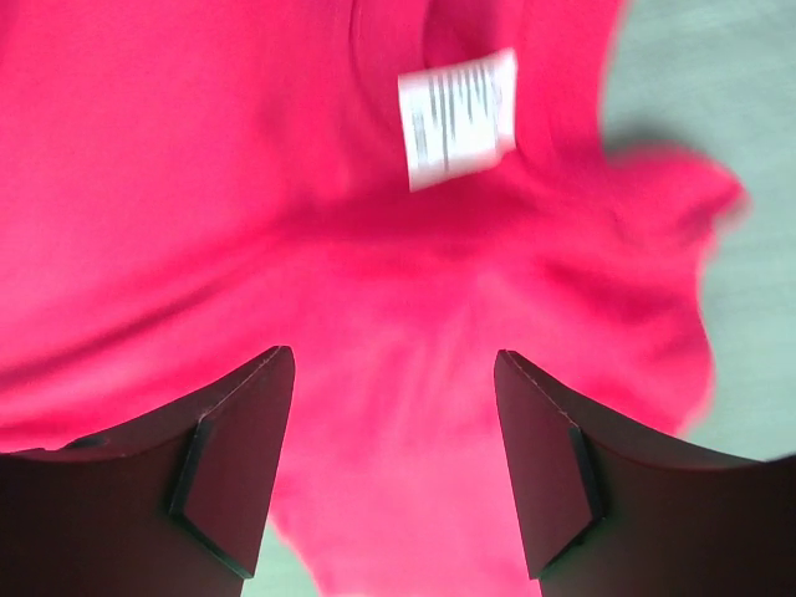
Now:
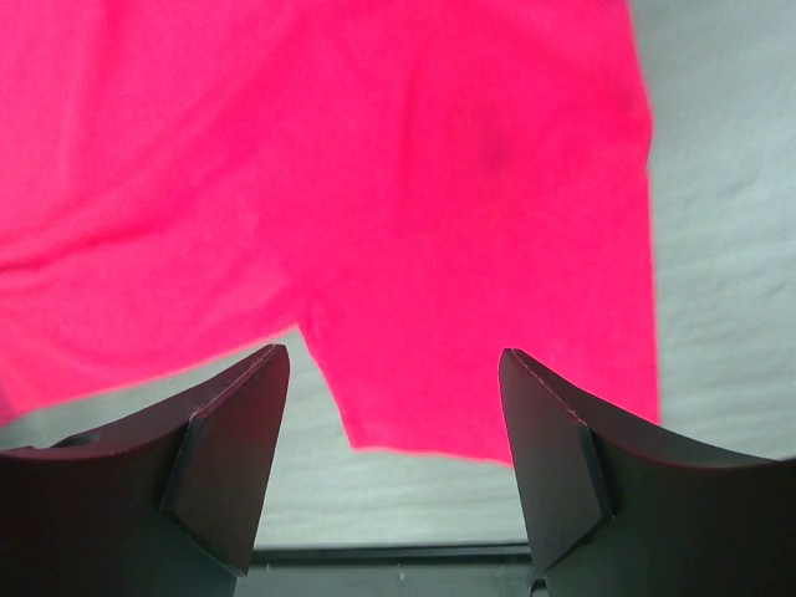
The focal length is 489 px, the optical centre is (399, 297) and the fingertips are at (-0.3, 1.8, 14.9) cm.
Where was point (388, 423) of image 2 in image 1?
[362, 579]
